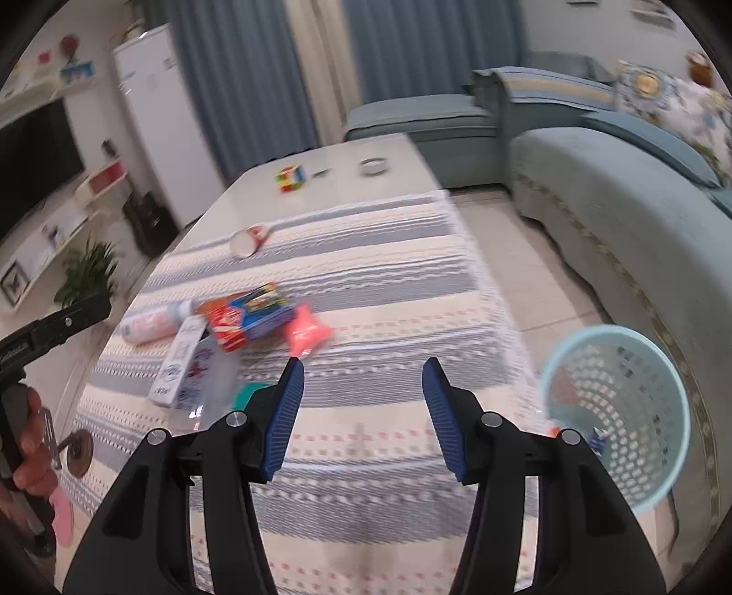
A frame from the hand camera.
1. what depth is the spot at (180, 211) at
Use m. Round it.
1.7 meters
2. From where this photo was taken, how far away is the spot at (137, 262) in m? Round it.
1.5 meters
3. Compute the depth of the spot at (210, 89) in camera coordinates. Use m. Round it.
1.5 meters
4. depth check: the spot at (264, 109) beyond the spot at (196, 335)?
yep
